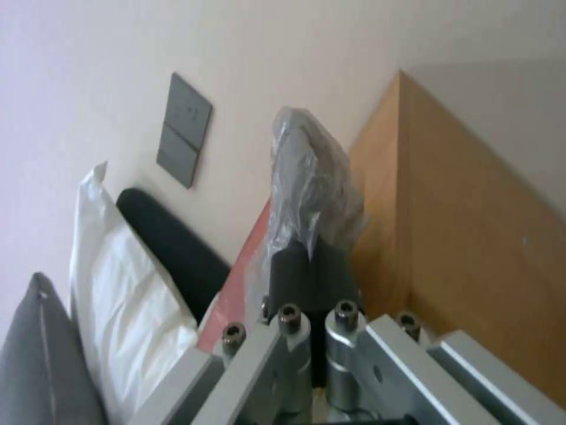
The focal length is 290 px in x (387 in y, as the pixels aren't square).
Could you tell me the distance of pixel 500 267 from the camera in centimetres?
22.1

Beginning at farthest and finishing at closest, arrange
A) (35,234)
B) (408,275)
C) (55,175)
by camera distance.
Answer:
1. (35,234)
2. (55,175)
3. (408,275)

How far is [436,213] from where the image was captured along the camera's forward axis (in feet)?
0.69

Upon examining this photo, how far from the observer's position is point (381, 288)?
16.0cm

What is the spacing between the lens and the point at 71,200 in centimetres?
82.3

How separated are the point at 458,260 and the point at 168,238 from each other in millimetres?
626

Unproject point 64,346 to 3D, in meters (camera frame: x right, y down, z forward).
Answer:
(-0.443, 0.200, 0.574)

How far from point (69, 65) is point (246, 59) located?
1.405ft

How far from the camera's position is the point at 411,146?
0.26 m

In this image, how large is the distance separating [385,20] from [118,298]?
625 millimetres

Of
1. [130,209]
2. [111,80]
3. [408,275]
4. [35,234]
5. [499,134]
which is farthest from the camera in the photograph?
[35,234]

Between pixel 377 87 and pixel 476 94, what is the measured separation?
131mm

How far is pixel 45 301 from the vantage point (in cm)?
57.6

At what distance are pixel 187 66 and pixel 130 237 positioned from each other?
0.32m

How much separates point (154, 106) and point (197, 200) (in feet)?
0.57

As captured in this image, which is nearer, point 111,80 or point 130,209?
point 111,80

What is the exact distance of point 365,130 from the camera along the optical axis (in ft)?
1.42

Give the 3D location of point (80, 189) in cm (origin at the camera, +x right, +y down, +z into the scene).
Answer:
(-44.6, -4.2, 62.4)

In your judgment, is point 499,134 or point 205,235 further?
point 205,235

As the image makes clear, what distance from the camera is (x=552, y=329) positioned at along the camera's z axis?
8.28 inches

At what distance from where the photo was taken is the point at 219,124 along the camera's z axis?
21.79 inches

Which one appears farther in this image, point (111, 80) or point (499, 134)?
point (111, 80)

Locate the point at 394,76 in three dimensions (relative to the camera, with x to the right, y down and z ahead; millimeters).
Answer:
(161, -151, 415)
